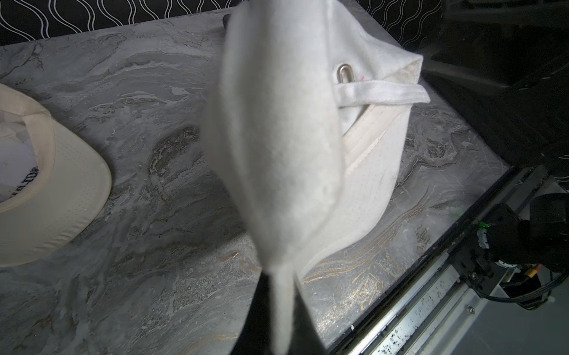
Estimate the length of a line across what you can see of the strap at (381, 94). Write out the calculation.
Physical size ≈ 1.7 cm
Edges: (381, 81), (382, 104)
Size in the image = sqrt((382 - 381)^2 + (104 - 81)^2) = 23 px
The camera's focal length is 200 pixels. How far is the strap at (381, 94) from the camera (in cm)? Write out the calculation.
Depth = focal length * physical size / size in the image = 200 * 1.7 / 23 = 14.8 cm
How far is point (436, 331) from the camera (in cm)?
30.0
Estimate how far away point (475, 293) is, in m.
0.331
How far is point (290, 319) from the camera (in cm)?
6.3
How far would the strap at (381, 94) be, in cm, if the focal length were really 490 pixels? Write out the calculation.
Depth = focal length * physical size / size in the image = 490 * 1.7 / 23 = 36.2 cm
